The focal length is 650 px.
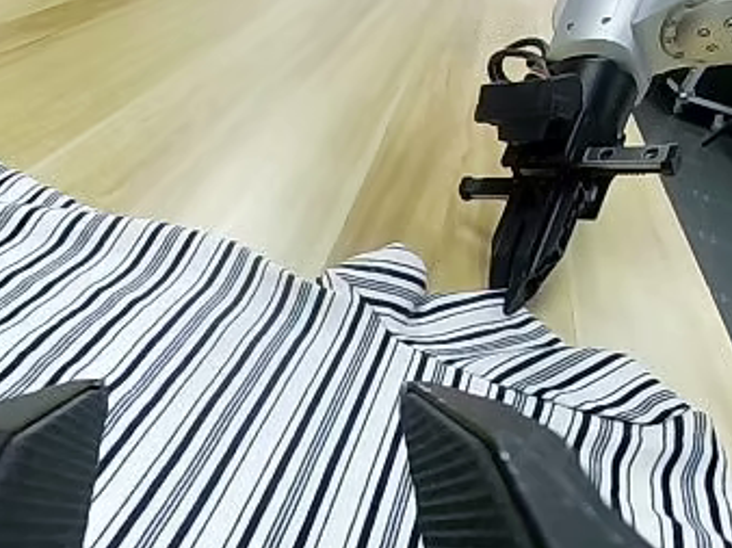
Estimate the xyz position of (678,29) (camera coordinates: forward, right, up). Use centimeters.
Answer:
(39.1, 16.0, 12.5)

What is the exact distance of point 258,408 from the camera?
0.784 feet

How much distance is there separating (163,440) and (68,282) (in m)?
0.091

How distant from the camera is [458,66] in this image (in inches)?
28.90

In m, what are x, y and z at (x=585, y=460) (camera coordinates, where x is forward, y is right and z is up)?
(0.264, 0.086, -0.074)

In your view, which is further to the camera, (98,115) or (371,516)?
(98,115)

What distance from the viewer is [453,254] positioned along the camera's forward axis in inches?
15.66

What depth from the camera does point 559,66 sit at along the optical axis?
0.392 metres

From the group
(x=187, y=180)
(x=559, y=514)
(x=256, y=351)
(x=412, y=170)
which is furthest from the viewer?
(x=412, y=170)

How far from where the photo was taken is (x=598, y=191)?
1.264 ft

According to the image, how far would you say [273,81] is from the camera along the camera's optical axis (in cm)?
53.7

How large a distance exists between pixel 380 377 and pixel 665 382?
16.4cm

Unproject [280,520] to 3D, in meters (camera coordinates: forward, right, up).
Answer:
(0.201, -0.027, -0.079)

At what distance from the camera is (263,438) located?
228mm

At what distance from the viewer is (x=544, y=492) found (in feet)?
0.215

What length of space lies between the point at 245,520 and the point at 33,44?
39.5 centimetres

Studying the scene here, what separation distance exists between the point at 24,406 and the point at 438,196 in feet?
1.300

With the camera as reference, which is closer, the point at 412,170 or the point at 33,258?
the point at 33,258

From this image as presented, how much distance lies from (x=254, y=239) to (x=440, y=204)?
15.2cm

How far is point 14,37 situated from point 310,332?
328mm

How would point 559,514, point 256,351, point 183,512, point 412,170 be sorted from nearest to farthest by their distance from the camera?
point 559,514 → point 183,512 → point 256,351 → point 412,170

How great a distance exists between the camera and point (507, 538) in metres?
0.063

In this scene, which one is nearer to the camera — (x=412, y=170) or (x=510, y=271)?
(x=510, y=271)
